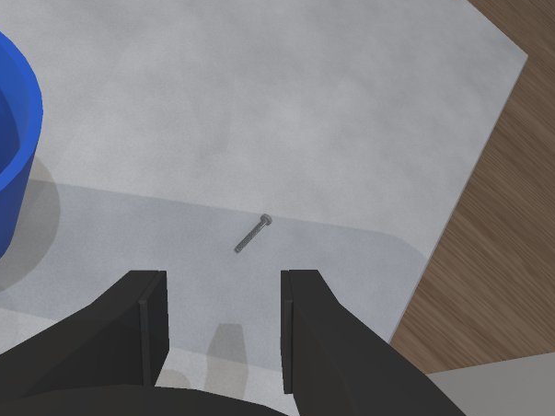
**Question:** Is point (36, 124) further away from the camera than the bolt at (254, 232)?
**Answer:** no

**Question:** For this image, determine the depth of point (205, 286). Tell me briefly.
**Answer:** From where the picture was taken, point (205, 286) is about 20.6 cm away.

**Question:** From this vantage point, how far off is point (52, 75)? Tell me briefly.
**Answer:** The z-distance from the camera to point (52, 75) is 21.7 cm.

**Question:** Of the two, point (445, 336) and point (214, 207), which one is farther back? Tell me briefly.
**Answer:** Measured from the camera, the farther of point (445, 336) and point (214, 207) is point (445, 336).

**Question:** please estimate depth for point (542, 93)
Tell me briefly.
**Answer:** The distance from the camera to point (542, 93) is 203.0 cm.

**Question:** Is point (17, 269) at less than 40 cm from the camera?
**Answer:** yes

